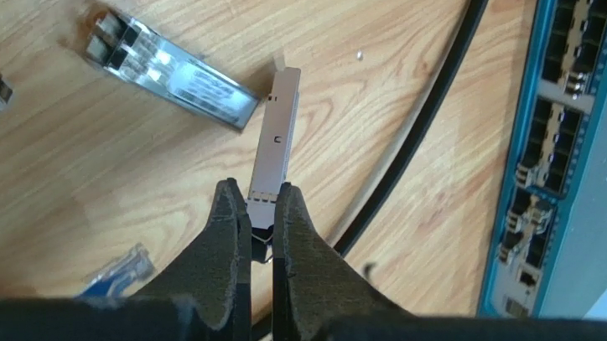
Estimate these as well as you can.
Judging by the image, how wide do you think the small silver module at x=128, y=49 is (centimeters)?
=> 1.3
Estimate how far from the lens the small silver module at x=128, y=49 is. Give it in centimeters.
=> 12.8
